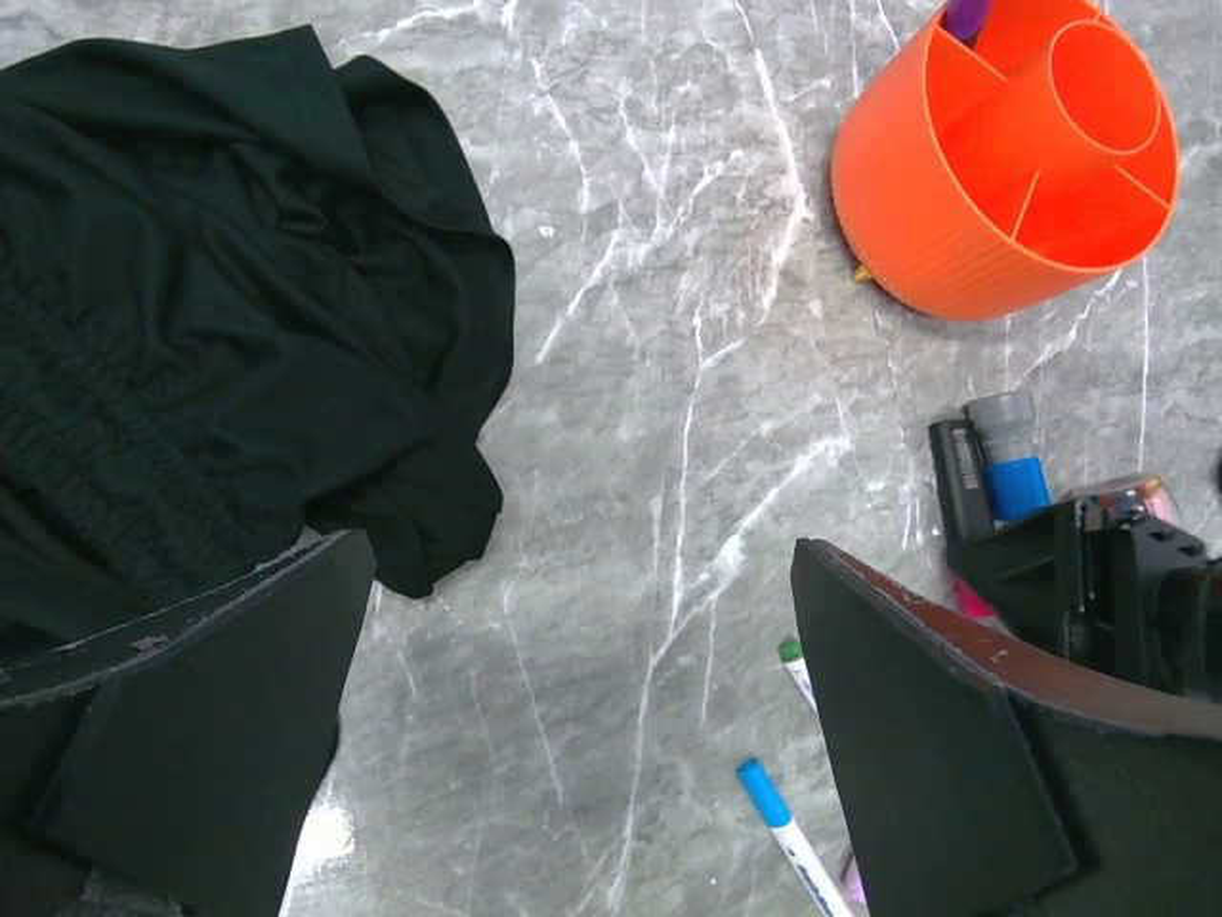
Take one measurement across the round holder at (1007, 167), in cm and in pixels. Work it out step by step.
Actual size ≈ 11.8 cm
Edges: (967, 47), (1045, 297)
Size in pixels = √((1045 - 967)² + (297 - 47)²) = 262 px
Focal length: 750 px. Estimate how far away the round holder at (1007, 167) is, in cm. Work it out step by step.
Depth = focal length · actual size / size in pixels = 750 · 11.8 / 262 = 33.8 cm
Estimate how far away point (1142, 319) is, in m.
0.470
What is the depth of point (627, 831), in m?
0.329
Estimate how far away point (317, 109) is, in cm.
30.2
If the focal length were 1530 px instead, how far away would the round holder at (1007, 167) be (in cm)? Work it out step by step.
Depth = focal length · actual size / size in pixels = 1530 · 11.8 / 262 = 68.9 cm
